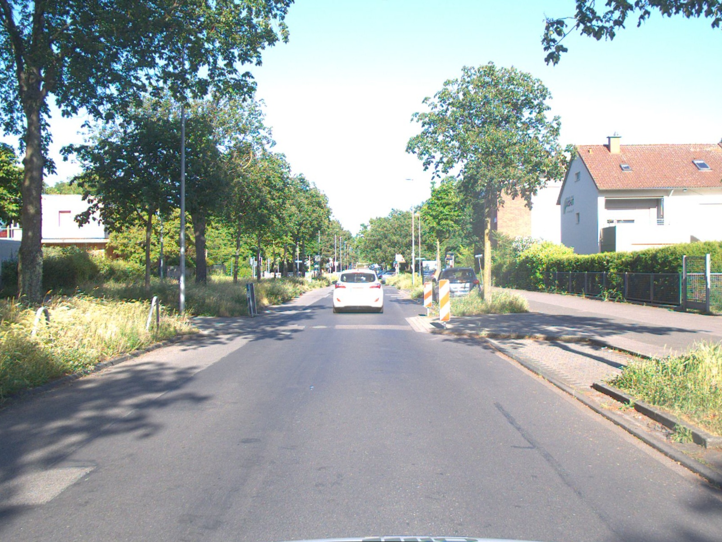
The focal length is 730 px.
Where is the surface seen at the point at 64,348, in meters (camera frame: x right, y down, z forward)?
(-4.33, 1.08, 10.76)

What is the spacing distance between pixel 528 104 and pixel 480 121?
2733mm

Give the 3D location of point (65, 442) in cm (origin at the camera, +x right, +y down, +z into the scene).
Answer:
(-272, 150, 678)

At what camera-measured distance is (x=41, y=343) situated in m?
10.1

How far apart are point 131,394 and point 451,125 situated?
16681 mm

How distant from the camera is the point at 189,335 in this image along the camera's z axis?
57.6 ft

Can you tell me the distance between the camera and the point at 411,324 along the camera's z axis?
2021 centimetres

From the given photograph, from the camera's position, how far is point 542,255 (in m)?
39.9

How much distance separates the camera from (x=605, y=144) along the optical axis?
49.3m

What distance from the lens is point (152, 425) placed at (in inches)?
288

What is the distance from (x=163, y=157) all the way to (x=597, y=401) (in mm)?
20391

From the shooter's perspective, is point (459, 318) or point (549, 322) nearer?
point (549, 322)

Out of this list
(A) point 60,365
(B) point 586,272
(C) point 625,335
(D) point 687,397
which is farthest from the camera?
(B) point 586,272

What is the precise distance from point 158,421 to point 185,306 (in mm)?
14178

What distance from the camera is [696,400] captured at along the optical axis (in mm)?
7517

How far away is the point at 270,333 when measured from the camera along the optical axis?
58.6 ft

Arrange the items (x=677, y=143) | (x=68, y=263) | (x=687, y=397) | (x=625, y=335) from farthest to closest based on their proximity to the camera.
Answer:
1. (x=677, y=143)
2. (x=68, y=263)
3. (x=625, y=335)
4. (x=687, y=397)

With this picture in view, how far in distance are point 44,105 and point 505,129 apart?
14465 mm

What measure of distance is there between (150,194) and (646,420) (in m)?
18.2

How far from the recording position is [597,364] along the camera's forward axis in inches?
454

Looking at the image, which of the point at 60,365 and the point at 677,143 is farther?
the point at 677,143

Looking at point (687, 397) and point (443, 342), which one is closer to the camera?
point (687, 397)

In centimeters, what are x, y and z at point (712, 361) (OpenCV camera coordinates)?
(395, 97, 808)
